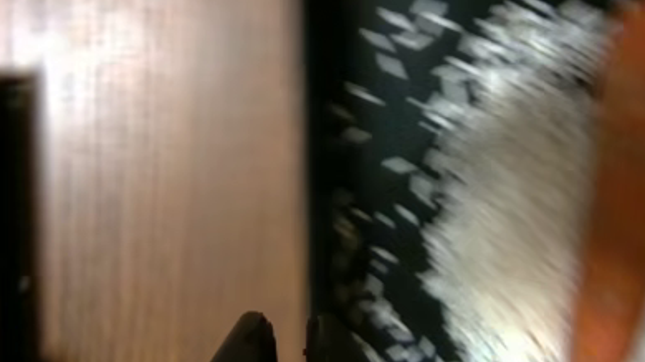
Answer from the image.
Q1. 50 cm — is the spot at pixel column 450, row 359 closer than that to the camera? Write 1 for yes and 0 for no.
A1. 1

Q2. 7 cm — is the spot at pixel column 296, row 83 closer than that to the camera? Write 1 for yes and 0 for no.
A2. 0

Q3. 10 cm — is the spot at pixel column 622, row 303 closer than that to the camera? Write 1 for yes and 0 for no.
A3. 0

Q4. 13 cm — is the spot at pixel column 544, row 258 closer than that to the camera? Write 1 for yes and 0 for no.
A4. 0

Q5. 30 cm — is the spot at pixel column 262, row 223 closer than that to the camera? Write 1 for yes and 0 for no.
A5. 1

